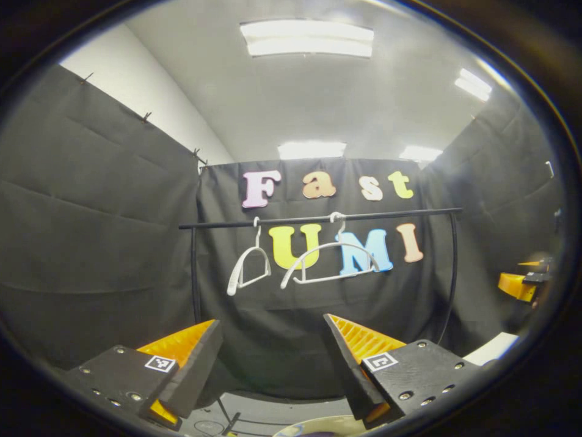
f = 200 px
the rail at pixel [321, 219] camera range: 54.8 centimeters
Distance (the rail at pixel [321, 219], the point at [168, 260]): 86.2 centimeters
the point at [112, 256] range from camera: 54.9 centimeters
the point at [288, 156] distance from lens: 303.0 centimeters
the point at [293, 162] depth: 148.9 centimeters
